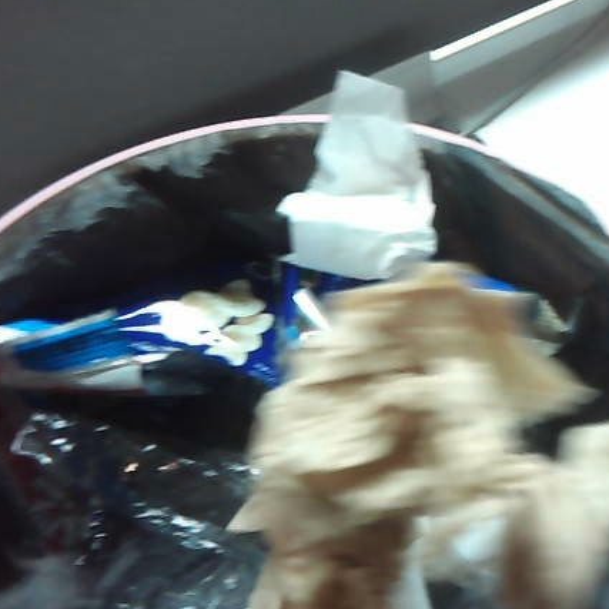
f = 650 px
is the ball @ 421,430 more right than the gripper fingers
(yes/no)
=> yes
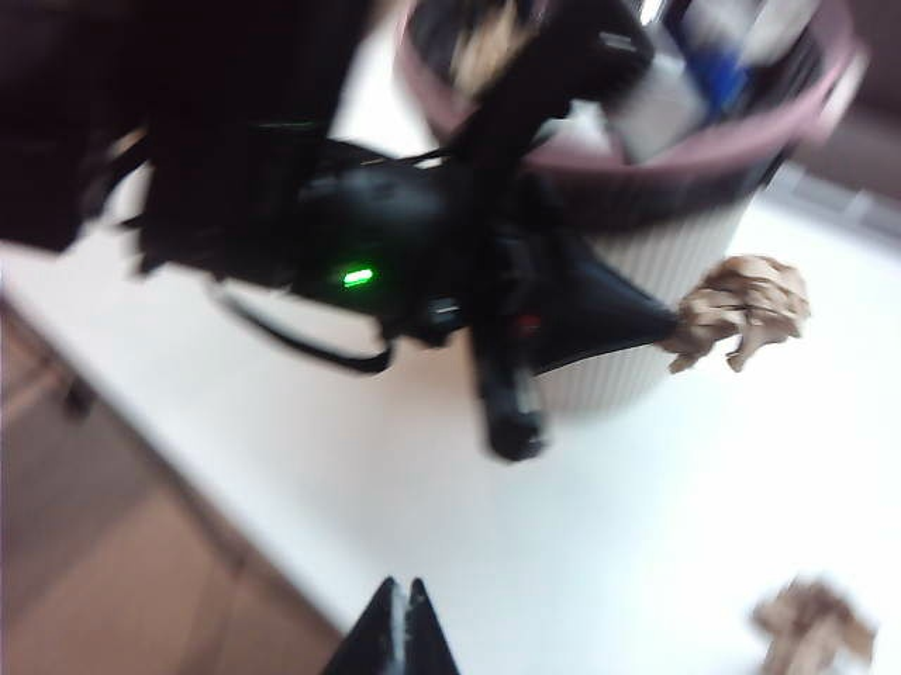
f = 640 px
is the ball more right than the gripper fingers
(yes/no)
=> yes
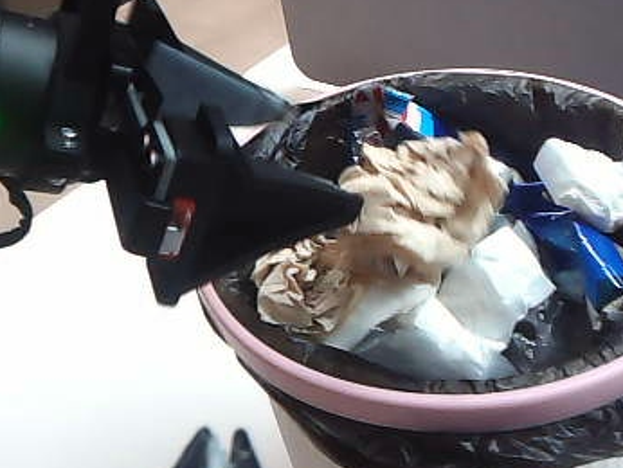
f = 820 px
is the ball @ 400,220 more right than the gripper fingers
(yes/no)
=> yes
